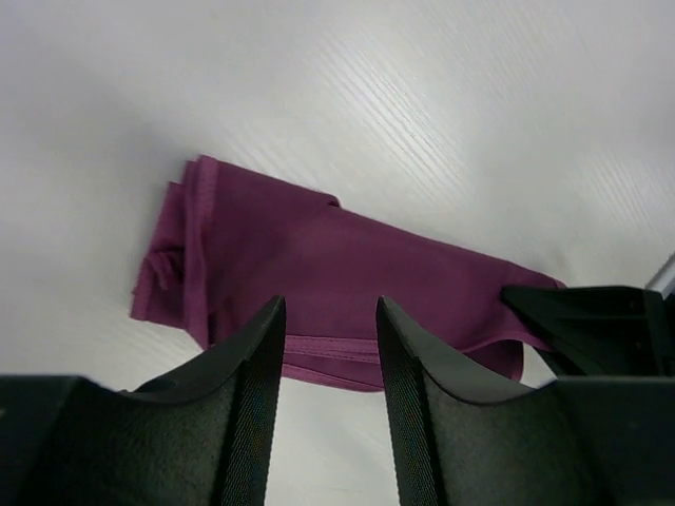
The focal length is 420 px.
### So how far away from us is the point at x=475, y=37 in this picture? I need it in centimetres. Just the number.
25

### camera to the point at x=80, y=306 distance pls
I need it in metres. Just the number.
0.21

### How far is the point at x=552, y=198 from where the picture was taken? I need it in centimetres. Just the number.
29

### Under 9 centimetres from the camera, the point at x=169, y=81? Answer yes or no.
no

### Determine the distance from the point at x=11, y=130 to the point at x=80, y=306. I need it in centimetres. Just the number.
9

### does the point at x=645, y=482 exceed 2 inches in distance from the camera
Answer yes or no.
no

